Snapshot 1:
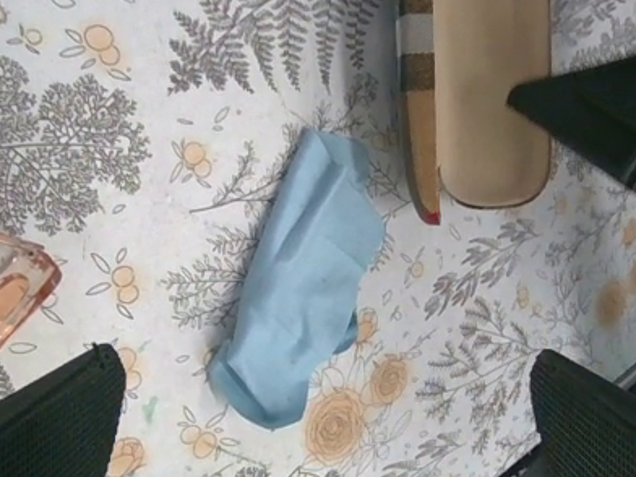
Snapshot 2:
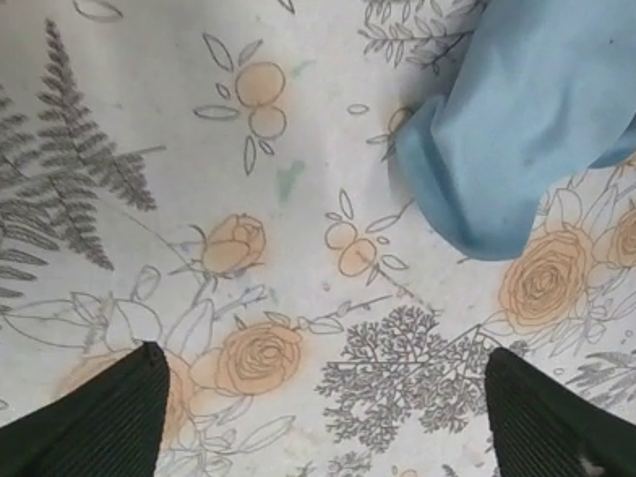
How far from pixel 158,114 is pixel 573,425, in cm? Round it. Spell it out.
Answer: Twelve centimetres
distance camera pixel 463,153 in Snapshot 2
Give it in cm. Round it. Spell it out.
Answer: Nineteen centimetres
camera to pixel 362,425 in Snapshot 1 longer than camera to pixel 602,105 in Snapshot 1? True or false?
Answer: True
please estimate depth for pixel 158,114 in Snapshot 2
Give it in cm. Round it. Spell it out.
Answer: Seventeen centimetres
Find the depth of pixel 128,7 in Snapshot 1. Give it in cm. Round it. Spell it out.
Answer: Twenty-eight centimetres
